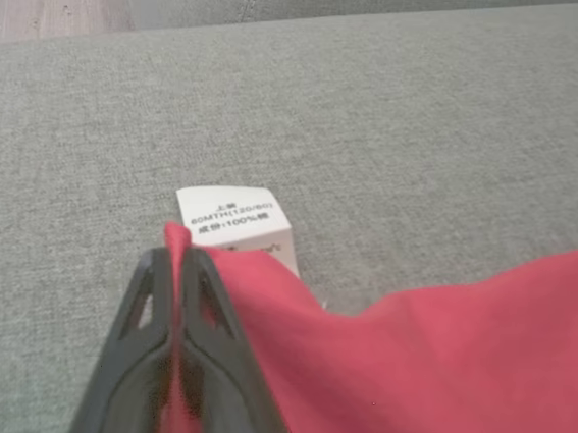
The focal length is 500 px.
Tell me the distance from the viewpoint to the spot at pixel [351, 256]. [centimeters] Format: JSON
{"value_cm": 14.0}
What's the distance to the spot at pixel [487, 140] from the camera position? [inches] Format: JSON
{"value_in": 7.3}
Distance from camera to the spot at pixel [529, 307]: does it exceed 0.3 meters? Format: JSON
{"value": false}
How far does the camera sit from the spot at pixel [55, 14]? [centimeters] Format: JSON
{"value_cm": 89.7}
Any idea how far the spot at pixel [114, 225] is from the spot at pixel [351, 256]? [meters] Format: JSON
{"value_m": 0.065}
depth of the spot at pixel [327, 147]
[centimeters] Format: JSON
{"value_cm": 17.2}
